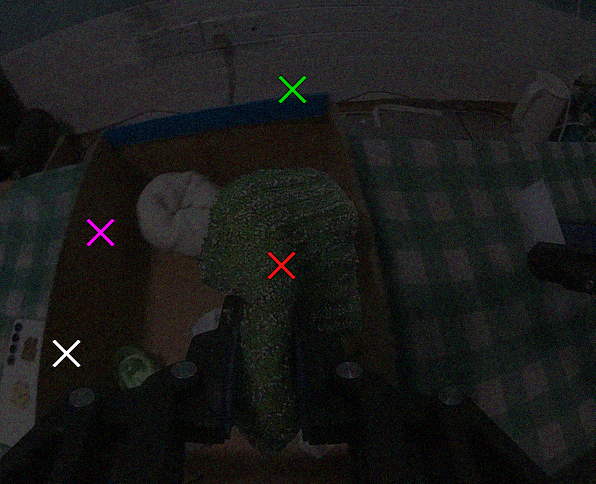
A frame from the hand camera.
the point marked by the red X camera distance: 0.10 m
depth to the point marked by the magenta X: 0.27 m
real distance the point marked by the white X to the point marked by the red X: 0.21 m
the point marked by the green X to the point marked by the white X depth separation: 0.67 m
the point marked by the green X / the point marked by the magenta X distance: 0.75 m
